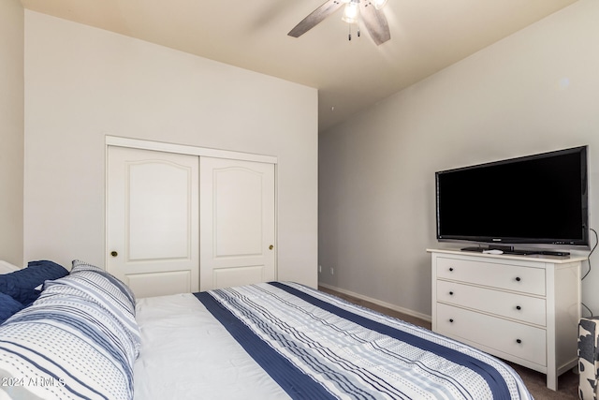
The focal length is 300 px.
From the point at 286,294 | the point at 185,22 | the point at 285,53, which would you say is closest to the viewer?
the point at 286,294

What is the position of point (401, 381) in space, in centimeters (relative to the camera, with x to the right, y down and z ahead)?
(32, 57, 93)

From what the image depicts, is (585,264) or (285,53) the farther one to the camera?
(285,53)

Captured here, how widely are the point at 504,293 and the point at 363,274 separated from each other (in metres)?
2.23

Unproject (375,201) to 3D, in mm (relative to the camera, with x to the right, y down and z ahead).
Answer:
(1082, 27, 4207)

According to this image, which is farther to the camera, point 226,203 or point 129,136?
point 226,203

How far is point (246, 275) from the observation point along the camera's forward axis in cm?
330

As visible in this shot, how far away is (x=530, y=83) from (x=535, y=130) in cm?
42

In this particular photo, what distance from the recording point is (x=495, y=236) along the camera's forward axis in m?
2.57

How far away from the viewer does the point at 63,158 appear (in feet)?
8.12

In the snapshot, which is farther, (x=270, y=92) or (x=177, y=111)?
(x=270, y=92)

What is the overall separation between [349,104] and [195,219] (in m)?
2.71

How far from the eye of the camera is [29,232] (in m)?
2.34

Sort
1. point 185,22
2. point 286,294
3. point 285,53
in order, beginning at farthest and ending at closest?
point 285,53
point 185,22
point 286,294

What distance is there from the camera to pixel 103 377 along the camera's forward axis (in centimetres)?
72

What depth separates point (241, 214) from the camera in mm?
3309

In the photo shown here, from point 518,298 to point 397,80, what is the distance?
262cm

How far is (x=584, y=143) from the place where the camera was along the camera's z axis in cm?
229

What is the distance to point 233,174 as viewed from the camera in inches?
129

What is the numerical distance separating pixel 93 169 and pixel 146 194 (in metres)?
0.47

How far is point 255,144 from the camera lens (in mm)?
3398

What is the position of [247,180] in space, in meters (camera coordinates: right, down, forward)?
(-0.59, -0.22, 3.35)

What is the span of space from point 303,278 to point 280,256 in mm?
426
